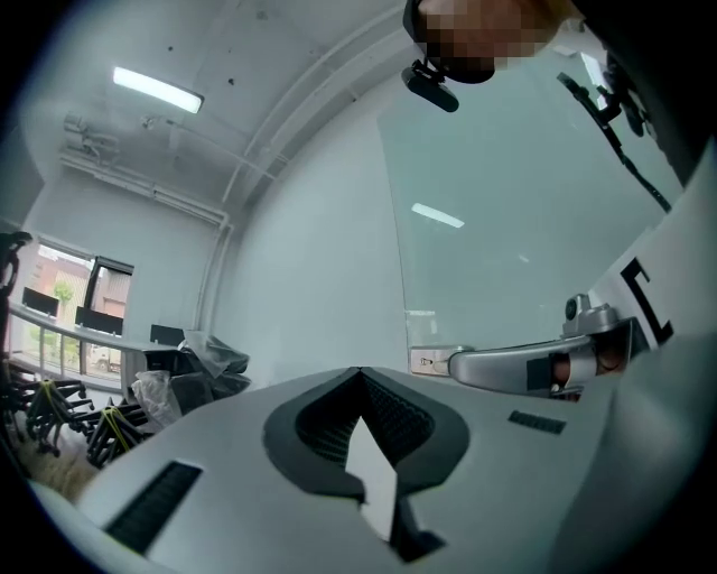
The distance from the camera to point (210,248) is 2.4 metres.
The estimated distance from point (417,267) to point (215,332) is 3.1 metres.
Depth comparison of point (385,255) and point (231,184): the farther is point (231,184).
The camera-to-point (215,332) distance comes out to 2.2 metres.
